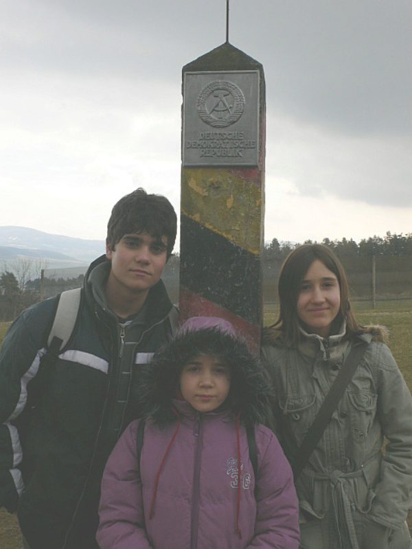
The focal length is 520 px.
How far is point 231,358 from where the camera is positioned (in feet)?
6.66

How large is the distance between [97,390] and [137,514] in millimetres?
500

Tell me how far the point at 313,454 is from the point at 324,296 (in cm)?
67

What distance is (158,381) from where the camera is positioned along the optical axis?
2.04m

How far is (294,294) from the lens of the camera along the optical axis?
93.8 inches

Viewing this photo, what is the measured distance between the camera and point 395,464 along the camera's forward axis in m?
2.14

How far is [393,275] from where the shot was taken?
1296cm

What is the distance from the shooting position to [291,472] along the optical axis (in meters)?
1.96

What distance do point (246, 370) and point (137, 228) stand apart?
754 mm

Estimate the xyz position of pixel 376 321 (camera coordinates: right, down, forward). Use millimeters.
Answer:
(2671, 736, 8188)

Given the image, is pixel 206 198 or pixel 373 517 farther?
pixel 206 198

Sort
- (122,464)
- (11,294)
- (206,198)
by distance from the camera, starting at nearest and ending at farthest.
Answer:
(122,464) → (206,198) → (11,294)

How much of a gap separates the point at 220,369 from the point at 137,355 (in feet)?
1.19

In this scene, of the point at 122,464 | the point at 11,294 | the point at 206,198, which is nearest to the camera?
the point at 122,464

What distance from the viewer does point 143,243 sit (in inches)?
88.8

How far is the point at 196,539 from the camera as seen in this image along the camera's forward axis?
5.93ft

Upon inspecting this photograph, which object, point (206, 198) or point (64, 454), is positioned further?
point (206, 198)

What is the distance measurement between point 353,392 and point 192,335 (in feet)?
2.36

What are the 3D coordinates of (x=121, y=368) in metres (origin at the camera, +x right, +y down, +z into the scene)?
(-0.35, 0.39, 2.16)

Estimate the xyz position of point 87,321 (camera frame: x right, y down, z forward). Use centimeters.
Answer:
(-50, 20, 219)

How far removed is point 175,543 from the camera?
1812 mm

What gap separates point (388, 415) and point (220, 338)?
2.59 ft
